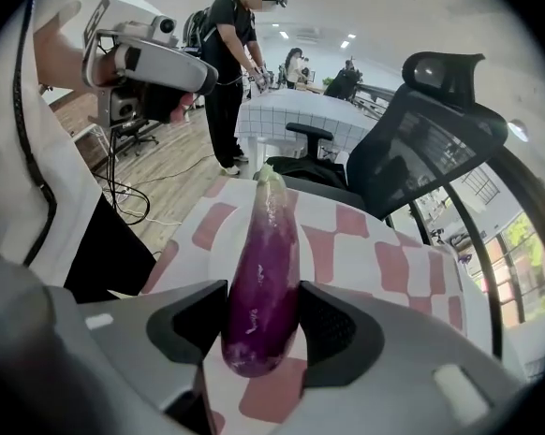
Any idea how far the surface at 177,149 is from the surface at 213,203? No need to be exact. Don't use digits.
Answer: Eighty-seven inches
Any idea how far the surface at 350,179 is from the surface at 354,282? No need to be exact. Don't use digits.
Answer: Twenty-one inches
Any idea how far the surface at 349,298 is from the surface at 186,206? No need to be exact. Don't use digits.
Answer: Fifty-three inches
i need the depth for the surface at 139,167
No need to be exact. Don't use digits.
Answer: Fifty-six inches
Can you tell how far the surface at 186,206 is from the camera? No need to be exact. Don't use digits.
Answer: Forty-five inches
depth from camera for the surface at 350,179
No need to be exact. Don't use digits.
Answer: Twenty-three inches
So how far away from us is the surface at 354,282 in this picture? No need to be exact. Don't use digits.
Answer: Seven inches
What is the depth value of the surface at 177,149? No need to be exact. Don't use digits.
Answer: Sixty-eight inches
